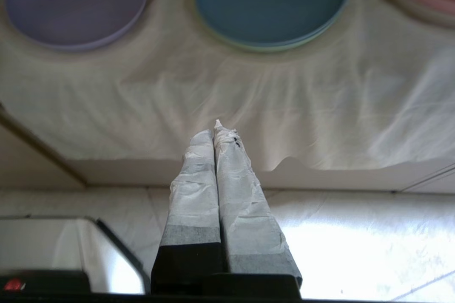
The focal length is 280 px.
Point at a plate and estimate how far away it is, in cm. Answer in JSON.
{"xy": [75, 20], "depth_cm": 38.9}
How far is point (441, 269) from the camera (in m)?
0.642
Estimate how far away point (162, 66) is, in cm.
36.2
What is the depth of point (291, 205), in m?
0.738
